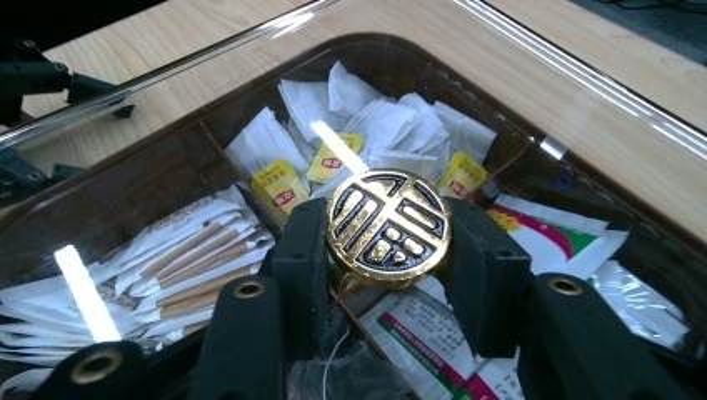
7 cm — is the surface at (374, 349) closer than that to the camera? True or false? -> False
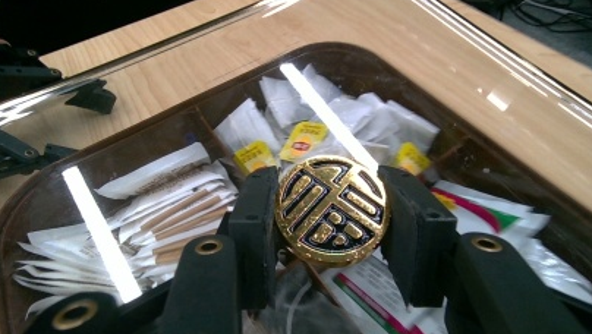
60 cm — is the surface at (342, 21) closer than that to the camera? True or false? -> True
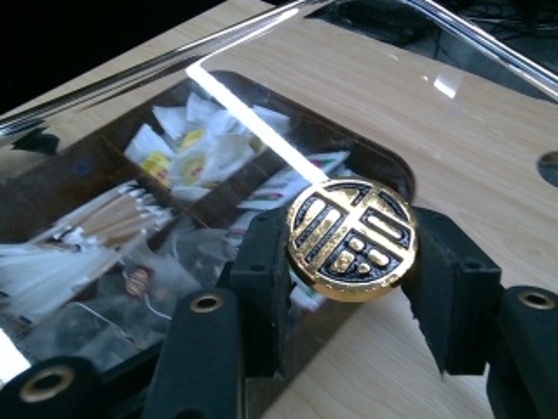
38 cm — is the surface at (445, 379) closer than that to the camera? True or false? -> True
